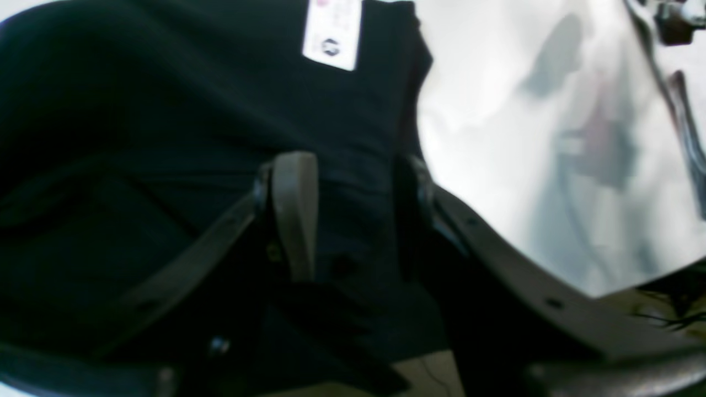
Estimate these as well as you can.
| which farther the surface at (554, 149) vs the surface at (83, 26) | the surface at (554, 149) |
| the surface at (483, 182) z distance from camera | 21 cm |
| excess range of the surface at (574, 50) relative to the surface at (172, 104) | 10 cm |
